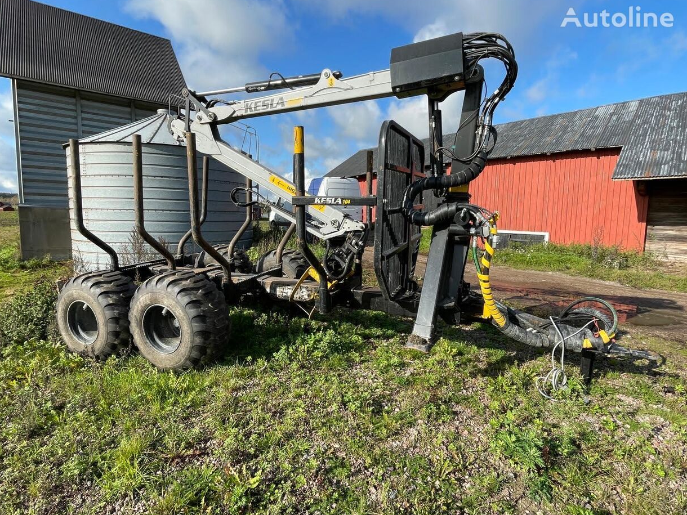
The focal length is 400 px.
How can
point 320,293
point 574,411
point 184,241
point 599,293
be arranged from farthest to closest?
point 599,293
point 184,241
point 320,293
point 574,411

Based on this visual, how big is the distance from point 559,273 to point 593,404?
847 centimetres

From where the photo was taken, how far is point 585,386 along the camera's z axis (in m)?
3.69

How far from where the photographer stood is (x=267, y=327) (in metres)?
5.04

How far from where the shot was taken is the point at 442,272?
3563 millimetres

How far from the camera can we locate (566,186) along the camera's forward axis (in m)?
14.5

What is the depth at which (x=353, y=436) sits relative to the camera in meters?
2.95

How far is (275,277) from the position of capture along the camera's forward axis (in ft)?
16.8

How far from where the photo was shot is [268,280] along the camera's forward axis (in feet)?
15.8

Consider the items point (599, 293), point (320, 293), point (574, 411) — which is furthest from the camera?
point (599, 293)

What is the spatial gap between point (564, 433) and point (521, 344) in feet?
6.44

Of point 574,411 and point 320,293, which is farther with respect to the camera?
point 320,293

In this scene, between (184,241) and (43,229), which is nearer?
(184,241)

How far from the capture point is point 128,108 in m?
14.0

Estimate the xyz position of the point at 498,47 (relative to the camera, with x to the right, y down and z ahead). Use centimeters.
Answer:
(136, -185, 345)

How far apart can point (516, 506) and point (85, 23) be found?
19990 millimetres

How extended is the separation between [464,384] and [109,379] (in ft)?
11.0

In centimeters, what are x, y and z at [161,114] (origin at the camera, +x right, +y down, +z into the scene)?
(-416, -328, 902)

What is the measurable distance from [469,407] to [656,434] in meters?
1.36

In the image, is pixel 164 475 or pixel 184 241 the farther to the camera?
pixel 184 241

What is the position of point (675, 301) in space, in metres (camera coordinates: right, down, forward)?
(6.54, 0.86, 7.79)

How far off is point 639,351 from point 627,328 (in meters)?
2.40

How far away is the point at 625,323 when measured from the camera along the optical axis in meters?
5.99
